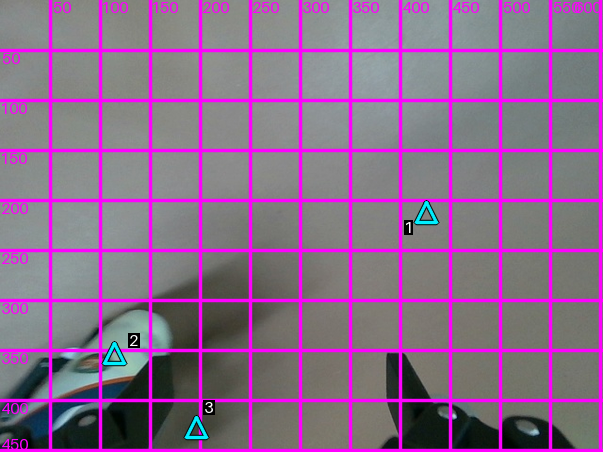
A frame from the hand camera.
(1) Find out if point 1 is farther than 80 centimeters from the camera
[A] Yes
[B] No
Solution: [B] No
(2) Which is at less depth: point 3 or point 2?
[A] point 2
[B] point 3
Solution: [A] point 2
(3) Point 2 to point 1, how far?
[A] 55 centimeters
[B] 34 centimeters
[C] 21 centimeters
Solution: [B] 34 centimeters
